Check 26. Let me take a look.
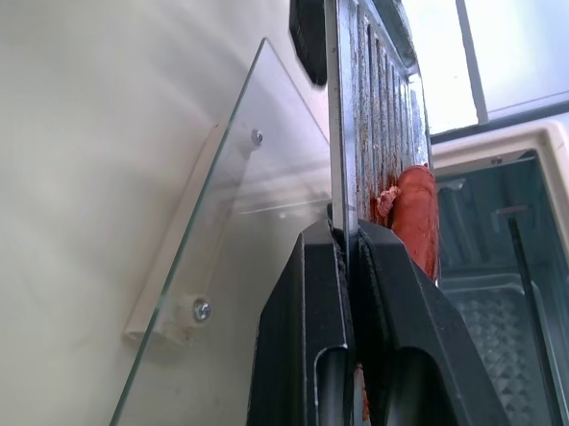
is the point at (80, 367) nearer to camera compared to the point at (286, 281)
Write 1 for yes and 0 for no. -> 0
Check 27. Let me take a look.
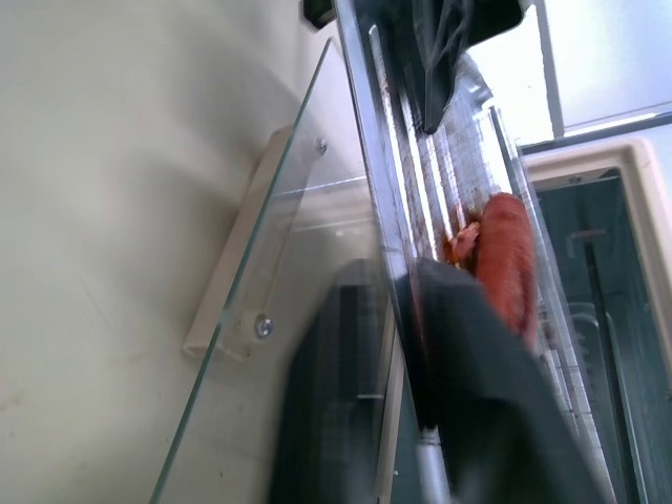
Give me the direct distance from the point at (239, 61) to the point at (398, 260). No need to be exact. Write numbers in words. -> twenty-one centimetres
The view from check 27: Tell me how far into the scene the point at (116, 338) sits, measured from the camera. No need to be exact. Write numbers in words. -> fifteen centimetres
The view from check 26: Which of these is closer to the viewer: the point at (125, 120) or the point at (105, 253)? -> the point at (105, 253)
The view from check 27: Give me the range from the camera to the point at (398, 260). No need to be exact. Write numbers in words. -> nine centimetres
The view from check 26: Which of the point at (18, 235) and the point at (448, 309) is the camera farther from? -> the point at (18, 235)
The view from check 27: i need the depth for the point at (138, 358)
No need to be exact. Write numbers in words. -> sixteen centimetres
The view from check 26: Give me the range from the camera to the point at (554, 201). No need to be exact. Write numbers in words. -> twenty-two centimetres
